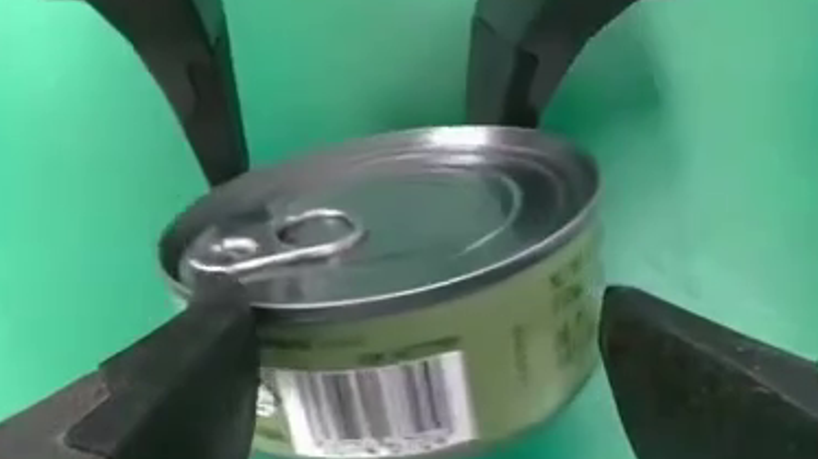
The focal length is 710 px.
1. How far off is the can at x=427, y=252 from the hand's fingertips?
about 9 millimeters
